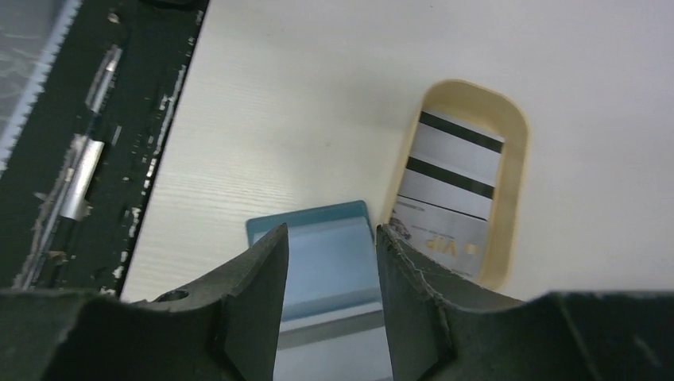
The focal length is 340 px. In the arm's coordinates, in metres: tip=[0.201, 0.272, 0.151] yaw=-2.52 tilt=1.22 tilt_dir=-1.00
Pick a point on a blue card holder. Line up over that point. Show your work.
Blue card holder: pixel (333, 278)
Going straight down, the gripper lands at: (310, 265)
Error right in the picture ≈ 0.017 m
Error up in the picture ≈ -0.010 m
Picture right, in the arm's axes = (cos(yaw), sin(yaw)) = (cos(-2.52), sin(-2.52)) = (-0.813, -0.582)
Picture up, in the arm's axes = (-sin(yaw), cos(yaw)) = (0.582, -0.813)
Move = error right · picture right + error up · picture up = 0.017 · (-0.813, -0.582) + (-0.010) · (0.582, -0.813) = (-0.020, -0.002) m
Target = tip + move = (0.201, 0.272) + (-0.020, -0.002) = (0.181, 0.270) m
Length of the move = √((-0.020)² + (-0.002)²) = 0.02010 m
Lined up before the move (within 0.02 m)? 0.02010 ≥ 0.02, so no
